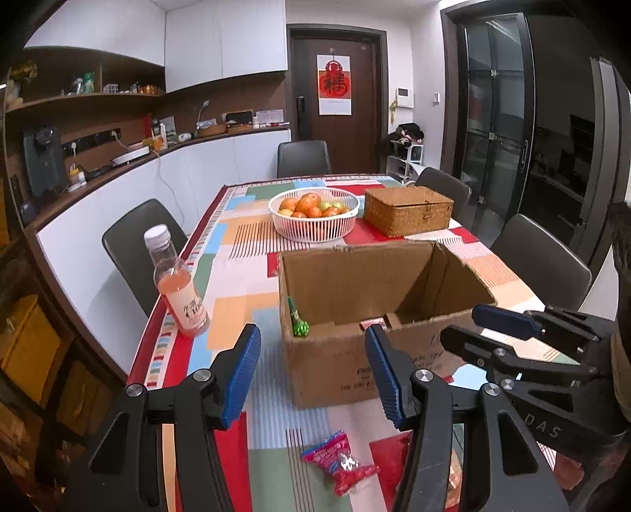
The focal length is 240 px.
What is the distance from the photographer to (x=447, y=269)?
0.307 m

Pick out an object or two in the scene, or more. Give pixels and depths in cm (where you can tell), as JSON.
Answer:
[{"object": "lidded wicker box", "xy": [407, 211], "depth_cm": 59.6}, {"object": "red-edged packet", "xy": [372, 323]}, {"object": "table", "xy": [233, 244], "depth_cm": 63.3}, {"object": "green wrapped snack", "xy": [299, 325], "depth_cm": 35.7}, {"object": "open cardboard box", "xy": [343, 354], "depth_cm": 20.6}, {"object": "red snack packet", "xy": [341, 464], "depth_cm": 19.5}]

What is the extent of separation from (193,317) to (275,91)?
214.9 cm

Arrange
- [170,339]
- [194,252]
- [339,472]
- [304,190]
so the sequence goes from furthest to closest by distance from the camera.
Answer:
[304,190], [194,252], [170,339], [339,472]

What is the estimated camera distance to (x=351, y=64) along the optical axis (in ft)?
5.798

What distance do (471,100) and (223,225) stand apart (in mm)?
1975

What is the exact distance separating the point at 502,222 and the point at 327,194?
1.408 m

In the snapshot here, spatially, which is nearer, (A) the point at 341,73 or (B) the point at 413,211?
(B) the point at 413,211

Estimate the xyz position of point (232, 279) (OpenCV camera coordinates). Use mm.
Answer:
(-174, 26, 508)

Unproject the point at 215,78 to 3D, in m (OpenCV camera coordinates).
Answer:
(-0.760, -1.484, 1.347)

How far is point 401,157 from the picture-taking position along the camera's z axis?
6.714 feet

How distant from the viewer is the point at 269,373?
326 millimetres

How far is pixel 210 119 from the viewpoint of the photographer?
1762 mm

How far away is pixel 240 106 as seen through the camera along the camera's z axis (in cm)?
175.3

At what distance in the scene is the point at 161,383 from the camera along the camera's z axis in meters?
0.294

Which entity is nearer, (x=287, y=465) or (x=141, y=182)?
(x=287, y=465)

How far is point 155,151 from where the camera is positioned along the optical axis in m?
1.206

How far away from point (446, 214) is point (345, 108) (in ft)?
6.631
